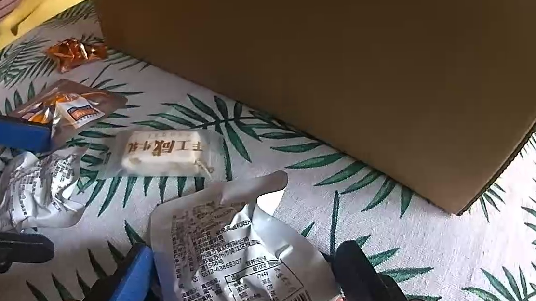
Toward the red-banded silver pouch, the white bar must move in the image in this vertical direction: down.
depth from camera, the red-banded silver pouch vs the white bar: closer
For the white bar to be centred across the width of the image, it must move to the right.
